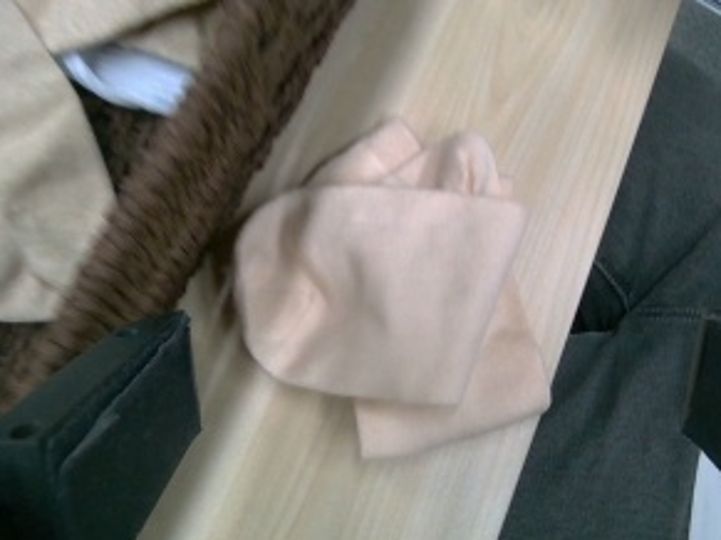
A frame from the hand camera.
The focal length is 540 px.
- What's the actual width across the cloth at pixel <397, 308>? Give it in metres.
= 0.103
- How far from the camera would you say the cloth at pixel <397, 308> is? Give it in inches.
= 7.8
